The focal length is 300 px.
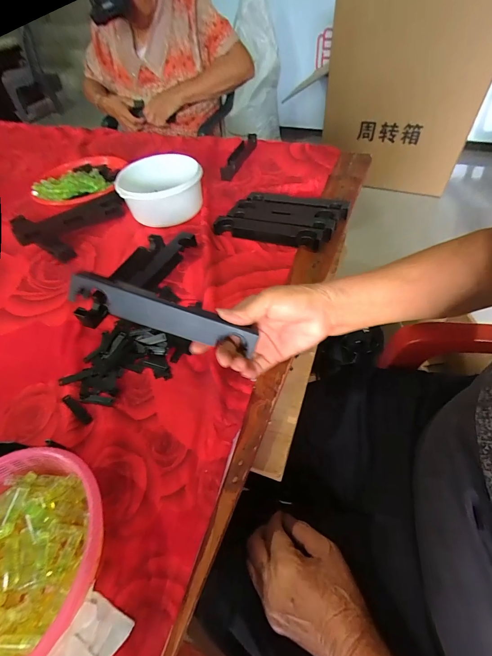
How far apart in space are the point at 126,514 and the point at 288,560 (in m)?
0.162

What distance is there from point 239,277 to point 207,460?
28.0 centimetres

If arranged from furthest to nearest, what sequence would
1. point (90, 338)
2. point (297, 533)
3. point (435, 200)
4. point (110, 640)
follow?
1. point (435, 200)
2. point (90, 338)
3. point (297, 533)
4. point (110, 640)

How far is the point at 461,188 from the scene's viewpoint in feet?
4.401

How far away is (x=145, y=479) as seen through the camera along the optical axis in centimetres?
31.4

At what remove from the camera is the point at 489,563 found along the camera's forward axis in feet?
0.640

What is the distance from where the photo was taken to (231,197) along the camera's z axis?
25.00 inches

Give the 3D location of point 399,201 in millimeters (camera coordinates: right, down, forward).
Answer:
(655, -540, 1288)

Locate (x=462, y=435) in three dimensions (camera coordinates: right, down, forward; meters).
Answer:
(0.170, 0.085, 0.237)

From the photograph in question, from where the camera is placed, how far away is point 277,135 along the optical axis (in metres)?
1.845

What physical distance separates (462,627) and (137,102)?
1.258 metres

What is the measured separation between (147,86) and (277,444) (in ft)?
3.569

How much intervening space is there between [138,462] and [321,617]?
22.1 cm

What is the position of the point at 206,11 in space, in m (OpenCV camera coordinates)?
(-0.109, -0.868, 0.830)

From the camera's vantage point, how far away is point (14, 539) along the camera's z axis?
0.877ft

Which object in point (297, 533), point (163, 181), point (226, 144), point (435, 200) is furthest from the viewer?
point (435, 200)

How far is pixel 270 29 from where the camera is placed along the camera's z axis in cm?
147.9

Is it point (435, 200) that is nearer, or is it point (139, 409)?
point (139, 409)

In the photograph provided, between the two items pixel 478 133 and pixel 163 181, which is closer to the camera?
pixel 163 181

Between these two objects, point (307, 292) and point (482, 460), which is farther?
point (307, 292)

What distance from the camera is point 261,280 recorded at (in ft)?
1.566

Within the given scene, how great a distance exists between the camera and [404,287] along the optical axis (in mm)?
325

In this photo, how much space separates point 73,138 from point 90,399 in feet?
3.012
